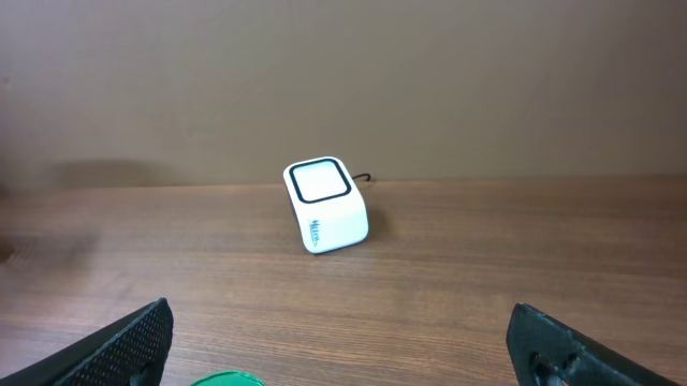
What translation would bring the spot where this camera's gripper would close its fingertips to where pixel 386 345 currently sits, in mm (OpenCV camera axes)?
(42, 102, 214)

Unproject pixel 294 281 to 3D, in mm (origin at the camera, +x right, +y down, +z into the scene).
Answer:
(-53, 105, 407)

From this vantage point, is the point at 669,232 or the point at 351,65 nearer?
the point at 669,232

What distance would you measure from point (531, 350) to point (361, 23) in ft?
1.736

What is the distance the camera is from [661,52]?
1.520ft

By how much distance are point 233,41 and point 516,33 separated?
437 millimetres

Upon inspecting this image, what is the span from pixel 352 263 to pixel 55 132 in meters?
0.741

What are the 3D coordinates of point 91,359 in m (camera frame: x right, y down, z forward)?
(-0.047, 0.032, 0.065)

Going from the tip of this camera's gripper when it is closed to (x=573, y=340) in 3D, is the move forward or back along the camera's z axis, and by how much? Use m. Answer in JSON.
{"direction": "back", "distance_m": 0.024}

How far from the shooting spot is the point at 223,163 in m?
0.693

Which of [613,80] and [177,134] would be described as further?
[177,134]

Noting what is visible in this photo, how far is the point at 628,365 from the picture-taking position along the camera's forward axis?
0.204 ft

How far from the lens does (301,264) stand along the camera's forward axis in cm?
43.4

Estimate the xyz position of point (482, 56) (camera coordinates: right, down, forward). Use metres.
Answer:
(0.210, -0.200, 0.510)

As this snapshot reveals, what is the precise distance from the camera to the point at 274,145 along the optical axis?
65.0cm

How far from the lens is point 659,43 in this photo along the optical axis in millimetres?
460

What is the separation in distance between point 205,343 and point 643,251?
47.4cm

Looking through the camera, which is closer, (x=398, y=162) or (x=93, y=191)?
(x=398, y=162)

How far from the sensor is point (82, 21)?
61.7cm

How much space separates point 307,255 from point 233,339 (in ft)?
0.467

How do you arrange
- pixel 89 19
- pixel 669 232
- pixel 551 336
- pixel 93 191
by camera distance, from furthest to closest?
pixel 93 191
pixel 89 19
pixel 669 232
pixel 551 336

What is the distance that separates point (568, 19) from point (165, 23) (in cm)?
62.0

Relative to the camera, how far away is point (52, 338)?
369 millimetres

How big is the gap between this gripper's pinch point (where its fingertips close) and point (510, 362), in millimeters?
253

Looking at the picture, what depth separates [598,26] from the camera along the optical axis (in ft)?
1.524

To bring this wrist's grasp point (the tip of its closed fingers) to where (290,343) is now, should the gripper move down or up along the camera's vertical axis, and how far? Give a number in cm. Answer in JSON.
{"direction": "down", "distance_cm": 10.7}

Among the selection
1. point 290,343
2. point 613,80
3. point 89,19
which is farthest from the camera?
point 89,19
